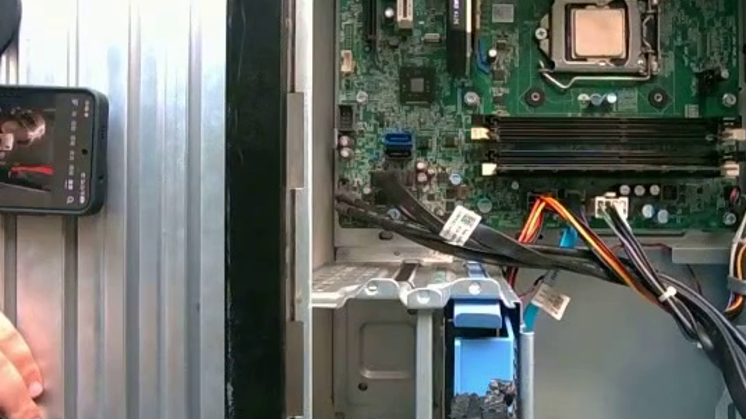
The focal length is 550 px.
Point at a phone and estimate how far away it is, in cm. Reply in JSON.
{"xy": [49, 149], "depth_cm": 33.8}
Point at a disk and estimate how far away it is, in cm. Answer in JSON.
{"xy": [481, 341], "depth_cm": 19.4}
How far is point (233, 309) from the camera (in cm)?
17.6
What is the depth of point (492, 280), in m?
0.193
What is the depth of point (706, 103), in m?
0.333
